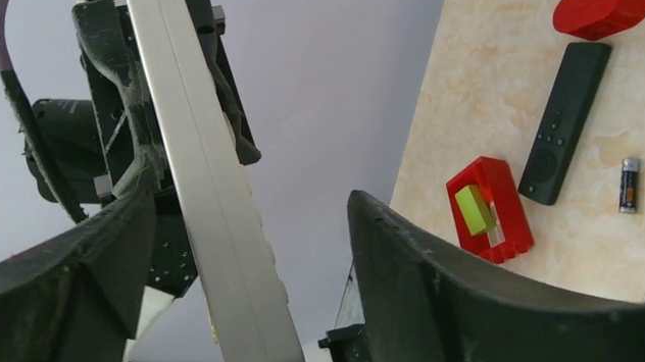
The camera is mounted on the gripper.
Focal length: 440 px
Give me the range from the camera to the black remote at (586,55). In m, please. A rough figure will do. About 0.39 metres.
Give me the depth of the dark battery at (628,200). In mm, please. About 333 millimetres.
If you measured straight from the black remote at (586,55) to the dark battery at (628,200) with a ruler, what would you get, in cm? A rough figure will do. About 13 centimetres.
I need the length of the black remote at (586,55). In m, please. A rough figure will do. About 0.15 metres.
